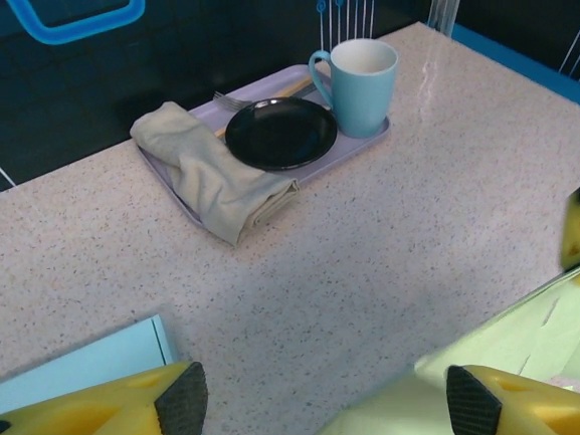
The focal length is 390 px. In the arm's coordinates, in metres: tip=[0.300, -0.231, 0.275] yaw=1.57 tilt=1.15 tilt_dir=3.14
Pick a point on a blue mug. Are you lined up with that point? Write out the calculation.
Blue mug: at (360, 85)
Spot straight below the gripper: below the image
Gap right in the image ≈ 0.038 m
Gap up in the image ≈ 0.404 m
Image right, in the arm's axes = (cos(yaw), sin(yaw)) = (cos(1.57), sin(1.57)) = (0.001, 1.000)
Image up, in the arm's axes = (-sin(yaw), cos(yaw)) = (-1.000, 0.001)
Move = gap right × image right + gap up × image up = 0.038 × (0.001, 1.000) + 0.404 × (-1.000, 0.001) = (-0.404, 0.038) m
Goal = tip + move = (0.300, -0.231) + (-0.404, 0.038) = (-0.104, -0.193) m
Length of the move = √((-0.404)² + 0.038²) = 0.406 m
Lined up (within 0.02 m)? 0.406 ≥ 0.02, so no
